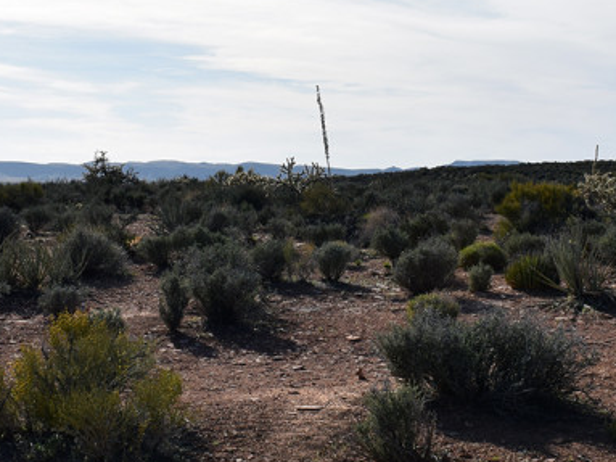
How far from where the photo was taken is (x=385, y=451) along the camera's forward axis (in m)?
6.55

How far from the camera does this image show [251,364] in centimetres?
990

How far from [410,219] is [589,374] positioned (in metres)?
10.1

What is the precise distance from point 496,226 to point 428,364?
12.4m

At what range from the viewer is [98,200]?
26.0 m

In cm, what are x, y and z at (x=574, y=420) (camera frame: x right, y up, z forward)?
(211, -148, 772)

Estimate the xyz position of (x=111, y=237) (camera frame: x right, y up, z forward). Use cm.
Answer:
(-347, -8, 1746)

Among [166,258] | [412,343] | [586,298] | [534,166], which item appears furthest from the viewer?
[534,166]

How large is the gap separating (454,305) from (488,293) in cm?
244

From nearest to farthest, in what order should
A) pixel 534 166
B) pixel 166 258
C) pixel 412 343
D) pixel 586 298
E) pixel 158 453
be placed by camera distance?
pixel 158 453 → pixel 412 343 → pixel 586 298 → pixel 166 258 → pixel 534 166

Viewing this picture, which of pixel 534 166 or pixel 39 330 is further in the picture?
pixel 534 166

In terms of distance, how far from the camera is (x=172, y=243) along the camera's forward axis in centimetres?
1595

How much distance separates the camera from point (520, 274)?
13209 mm

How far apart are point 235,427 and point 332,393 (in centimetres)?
124

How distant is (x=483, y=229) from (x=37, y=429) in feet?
47.0

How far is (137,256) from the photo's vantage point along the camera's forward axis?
16703 millimetres

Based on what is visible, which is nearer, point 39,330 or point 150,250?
point 39,330

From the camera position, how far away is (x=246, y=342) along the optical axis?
35.6 feet

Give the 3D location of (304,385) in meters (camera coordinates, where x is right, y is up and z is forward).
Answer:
(-0.02, -1.39, 9.02)

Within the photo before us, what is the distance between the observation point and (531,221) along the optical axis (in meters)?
19.1

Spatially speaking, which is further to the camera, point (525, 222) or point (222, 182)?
point (222, 182)

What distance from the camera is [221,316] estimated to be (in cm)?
1156

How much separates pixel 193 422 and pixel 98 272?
7694 millimetres
